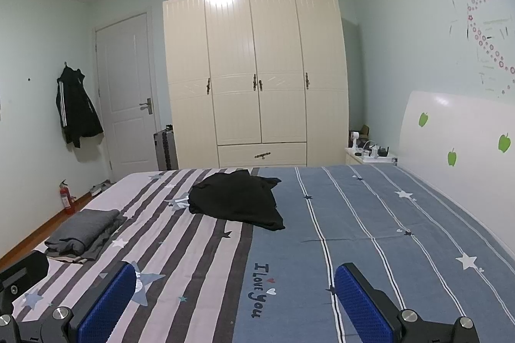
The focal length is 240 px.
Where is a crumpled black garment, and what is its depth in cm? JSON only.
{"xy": [235, 203], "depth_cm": 94.0}
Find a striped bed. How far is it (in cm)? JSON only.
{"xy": [387, 235], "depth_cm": 69.7}
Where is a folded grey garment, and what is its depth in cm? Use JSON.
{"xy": [85, 231], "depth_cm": 75.4}
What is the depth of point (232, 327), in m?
0.456
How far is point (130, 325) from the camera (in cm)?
45.4
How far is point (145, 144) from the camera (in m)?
2.785
